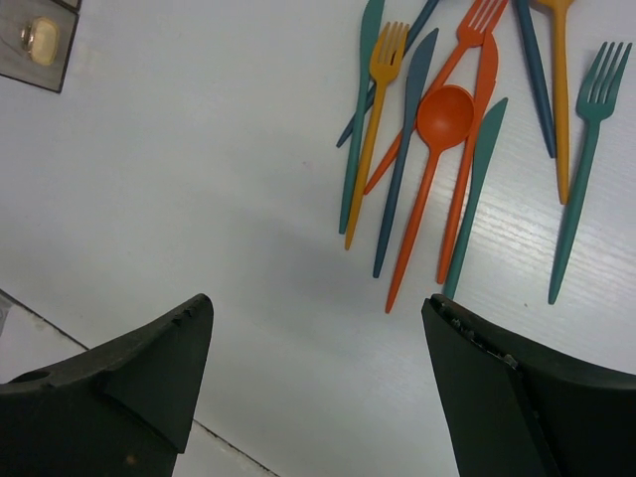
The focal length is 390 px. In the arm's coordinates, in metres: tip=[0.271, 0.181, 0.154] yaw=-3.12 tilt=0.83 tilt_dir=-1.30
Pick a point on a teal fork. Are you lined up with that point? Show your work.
Teal fork: at (601, 83)
Spot straight below the gripper: (375, 261)
Offset right in the image ≈ 0.154 m
Offset up in the image ≈ 0.122 m
Image right, in the arm's axes = (cos(yaw), sin(yaw)) = (cos(-3.12), sin(-3.12)) = (-1.000, -0.022)
Image up, in the arm's axes = (-sin(yaw), cos(yaw)) = (0.022, -1.000)
Move = offset right · image right + offset up · image up = 0.154 · (-1.000, -0.022) + 0.122 · (0.022, -1.000) = (-0.151, -0.125) m
Target = tip + move = (0.271, 0.181) + (-0.151, -0.125) = (0.120, 0.056) m
Length of the move = √((-0.151)² + (-0.125)²) = 0.196 m
Lined up (within 0.02 m)? 0.196 ≥ 0.02, so no
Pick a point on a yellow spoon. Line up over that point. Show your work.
Yellow spoon: at (563, 106)
Spot straight below the gripper: (375, 261)
Offset right in the image ≈ 0.130 m
Offset up in the image ≈ 0.108 m
Image right, in the arm's axes = (cos(yaw), sin(yaw)) = (cos(-3.12), sin(-3.12)) = (-1.000, -0.022)
Image up, in the arm's axes = (-sin(yaw), cos(yaw)) = (0.022, -1.000)
Move = offset right · image right + offset up · image up = 0.130 · (-1.000, -0.022) + 0.108 · (0.022, -1.000) = (-0.128, -0.111) m
Target = tip + move = (0.271, 0.181) + (-0.128, -0.111) = (0.143, 0.070) m
Length of the move = √((-0.128)² + (-0.111)²) = 0.169 m
Lined up to begin with (within 0.02 m)? 0.169 ≥ 0.02, so no
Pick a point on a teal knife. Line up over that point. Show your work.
Teal knife: at (491, 124)
Spot straight below the gripper: (375, 261)
Offset right in the image ≈ 0.084 m
Offset up in the image ≈ 0.100 m
Image right, in the arm's axes = (cos(yaw), sin(yaw)) = (cos(-3.12), sin(-3.12)) = (-1.000, -0.022)
Image up, in the arm's axes = (-sin(yaw), cos(yaw)) = (0.022, -1.000)
Move = offset right · image right + offset up · image up = 0.084 · (-1.000, -0.022) + 0.100 · (0.022, -1.000) = (-0.082, -0.102) m
Target = tip + move = (0.271, 0.181) + (-0.082, -0.102) = (0.189, 0.079) m
Length of the move = √((-0.082)² + (-0.102)²) = 0.131 m
Lined up to begin with (within 0.02 m)? 0.131 ≥ 0.02, so no
